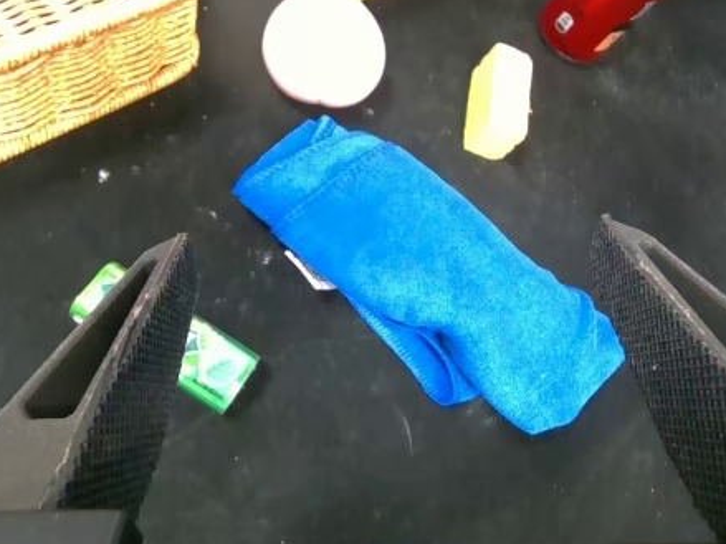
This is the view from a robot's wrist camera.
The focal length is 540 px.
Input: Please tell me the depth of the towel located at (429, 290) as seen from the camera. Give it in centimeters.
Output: Maybe 24.9 cm.
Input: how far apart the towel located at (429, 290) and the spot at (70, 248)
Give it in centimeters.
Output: It's about 17.1 cm.
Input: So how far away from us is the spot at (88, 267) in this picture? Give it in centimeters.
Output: Looks like 25.0 cm.
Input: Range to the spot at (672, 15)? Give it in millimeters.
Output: Looks like 463 mm.
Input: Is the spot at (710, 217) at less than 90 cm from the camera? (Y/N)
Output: Y.
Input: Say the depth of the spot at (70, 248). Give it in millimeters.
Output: I'd say 250 mm.
